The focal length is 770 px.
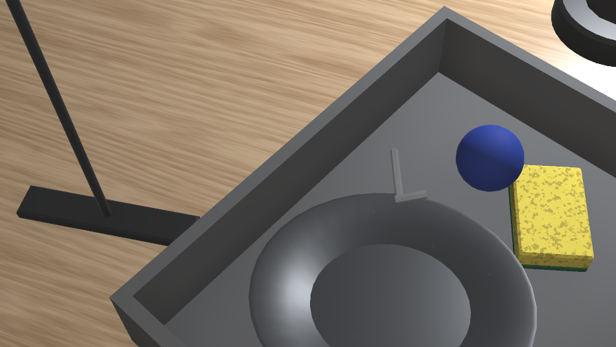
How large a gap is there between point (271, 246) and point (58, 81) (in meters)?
0.333

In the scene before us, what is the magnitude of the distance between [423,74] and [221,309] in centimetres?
29.7

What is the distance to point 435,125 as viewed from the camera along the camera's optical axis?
2.397 feet

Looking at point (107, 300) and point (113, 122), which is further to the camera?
point (113, 122)

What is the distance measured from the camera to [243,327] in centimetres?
61.7

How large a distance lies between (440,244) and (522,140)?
172 millimetres

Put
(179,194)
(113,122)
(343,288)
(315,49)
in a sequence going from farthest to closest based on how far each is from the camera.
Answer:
(315,49)
(113,122)
(179,194)
(343,288)

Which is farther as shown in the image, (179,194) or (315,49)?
(315,49)

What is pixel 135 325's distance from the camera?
1.810 ft

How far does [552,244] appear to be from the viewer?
62.5cm

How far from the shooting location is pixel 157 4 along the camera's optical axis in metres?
0.845

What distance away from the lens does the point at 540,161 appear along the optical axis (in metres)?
0.703

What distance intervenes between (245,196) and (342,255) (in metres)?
0.088

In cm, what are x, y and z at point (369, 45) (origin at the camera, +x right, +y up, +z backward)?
(6.4, 13.2, -79.9)

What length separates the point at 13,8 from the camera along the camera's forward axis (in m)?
0.477

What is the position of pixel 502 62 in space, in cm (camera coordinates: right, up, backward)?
(17.5, 10.0, -69.7)

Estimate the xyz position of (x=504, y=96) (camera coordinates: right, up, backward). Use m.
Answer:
(0.184, 0.072, -0.724)

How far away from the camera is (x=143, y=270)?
0.568 m

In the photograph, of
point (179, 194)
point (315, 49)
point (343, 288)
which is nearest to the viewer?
point (343, 288)

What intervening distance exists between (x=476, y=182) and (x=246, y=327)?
22.3 cm

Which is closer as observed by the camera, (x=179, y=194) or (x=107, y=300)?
(x=107, y=300)

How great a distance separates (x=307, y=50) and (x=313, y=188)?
17.5cm

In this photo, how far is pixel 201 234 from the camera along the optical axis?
58.4cm
